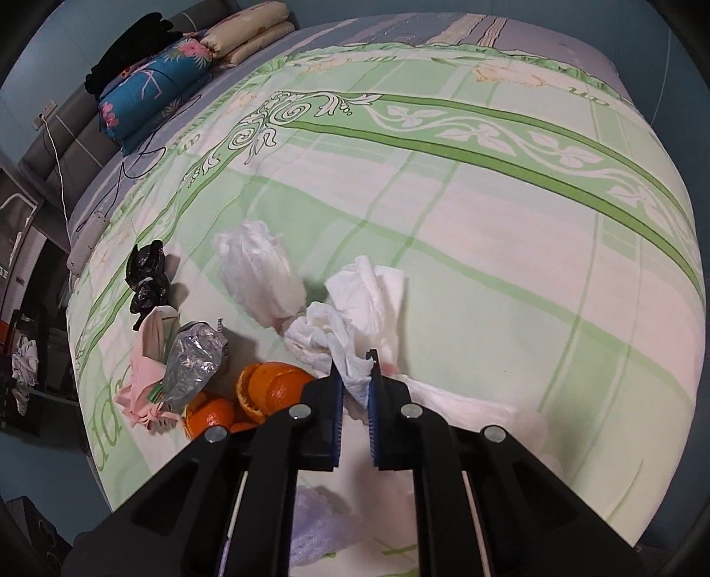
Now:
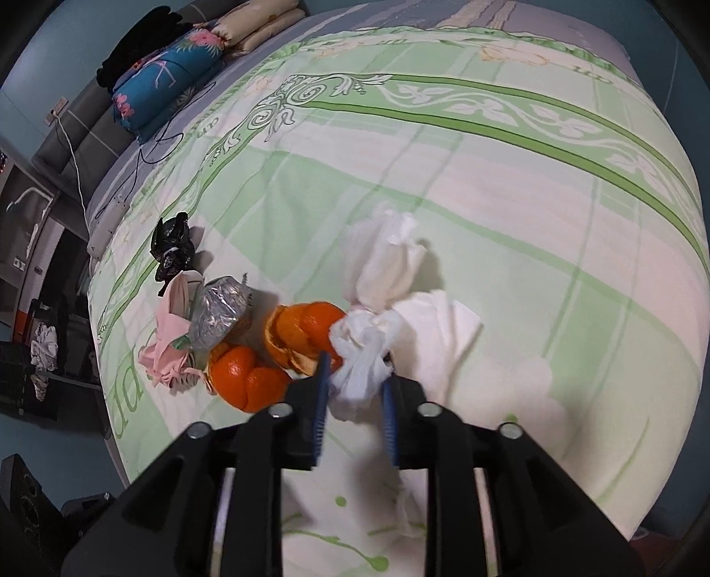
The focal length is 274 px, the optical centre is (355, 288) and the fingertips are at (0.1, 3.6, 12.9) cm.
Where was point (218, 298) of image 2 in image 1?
[193, 343]
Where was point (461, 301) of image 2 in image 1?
[457, 354]
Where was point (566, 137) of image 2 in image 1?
[565, 167]
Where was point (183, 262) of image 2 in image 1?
[158, 294]
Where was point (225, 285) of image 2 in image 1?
[200, 329]
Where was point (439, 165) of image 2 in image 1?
[430, 198]
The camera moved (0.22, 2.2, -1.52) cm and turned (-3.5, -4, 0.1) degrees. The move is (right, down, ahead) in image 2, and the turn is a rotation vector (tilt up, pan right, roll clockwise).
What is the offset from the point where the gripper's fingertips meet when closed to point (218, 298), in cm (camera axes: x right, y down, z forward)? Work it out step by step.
Match in image 1: (193, 343)
Lens distortion: too large to triangulate
Estimated depth ≈ 17.2 cm
Right of the camera ≈ -9.4 cm
Down from the camera ≈ 0.7 cm
From the fingertips = (right, down, depth) − fingertips = (-9.4, 0.7, 17.2) − (0.1, 3.6, 12.9) = (-9.5, -2.9, 4.3) cm
Between the fingers? no
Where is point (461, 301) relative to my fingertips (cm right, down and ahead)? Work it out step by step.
Match in image 1: (457, 354)
Lens distortion: too large to triangulate
Estimated depth ≈ 16.3 cm
Right of the camera ≈ 6.7 cm
Down from the camera ≈ 0.8 cm
From the fingertips = (right, down, depth) − fingertips = (6.7, 0.8, 16.3) − (0.1, 3.6, 12.9) = (6.6, -2.8, 3.4) cm
Between the fingers? no
